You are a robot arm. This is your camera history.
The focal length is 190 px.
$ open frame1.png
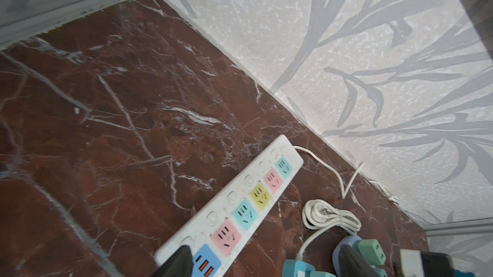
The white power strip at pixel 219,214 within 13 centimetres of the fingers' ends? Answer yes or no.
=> no
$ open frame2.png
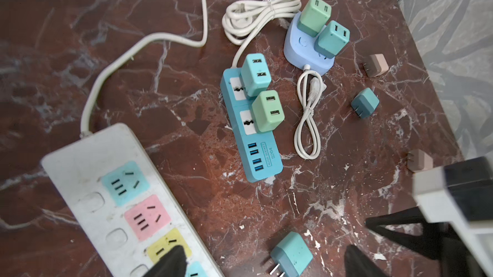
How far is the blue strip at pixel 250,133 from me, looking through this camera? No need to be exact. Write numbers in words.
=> twenty-seven centimetres
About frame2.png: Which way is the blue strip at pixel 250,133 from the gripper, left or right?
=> left
